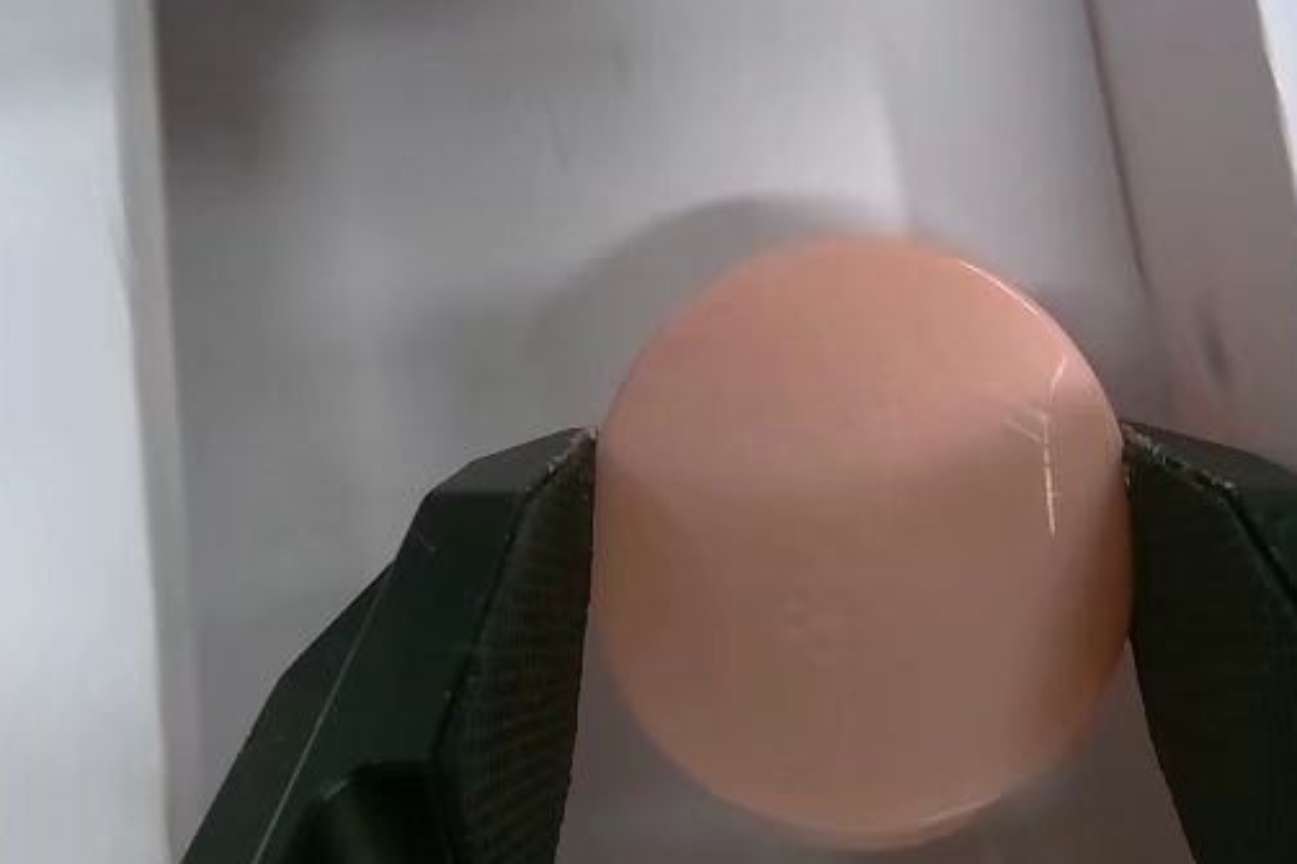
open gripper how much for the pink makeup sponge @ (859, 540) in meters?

0.046 meters

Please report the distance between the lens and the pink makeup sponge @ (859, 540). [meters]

0.087 meters

